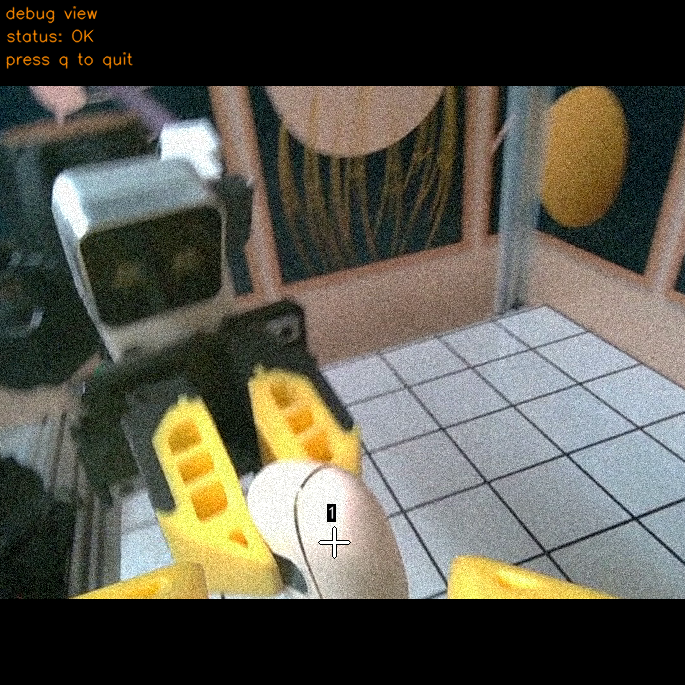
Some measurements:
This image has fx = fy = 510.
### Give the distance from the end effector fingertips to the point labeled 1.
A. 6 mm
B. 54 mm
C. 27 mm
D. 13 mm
C. 27 mm

